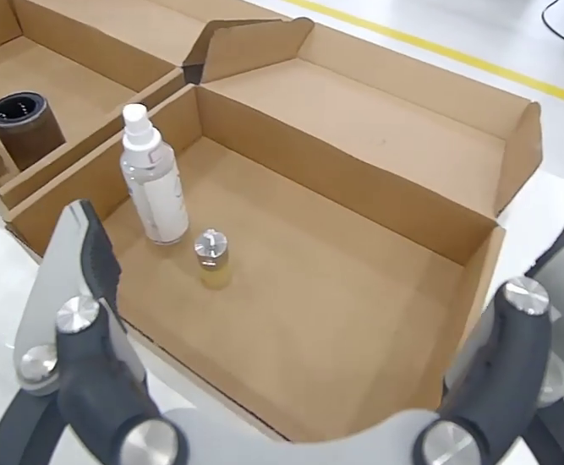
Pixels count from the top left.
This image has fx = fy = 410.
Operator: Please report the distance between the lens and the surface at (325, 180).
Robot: approximately 399 mm
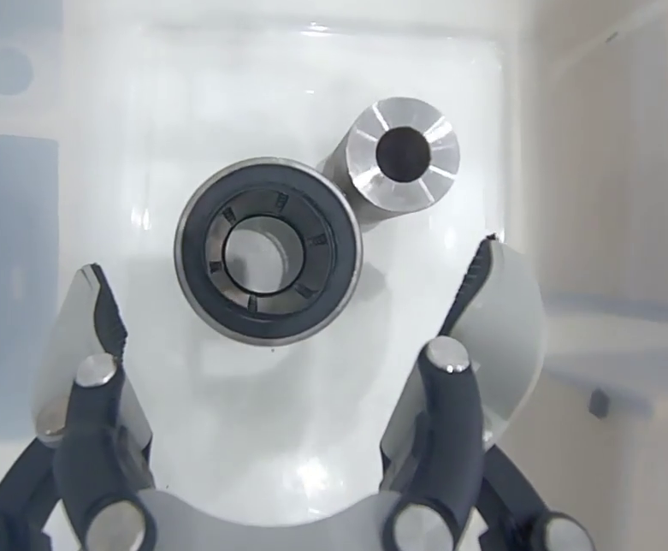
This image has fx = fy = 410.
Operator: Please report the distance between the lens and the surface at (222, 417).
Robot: approximately 178 mm
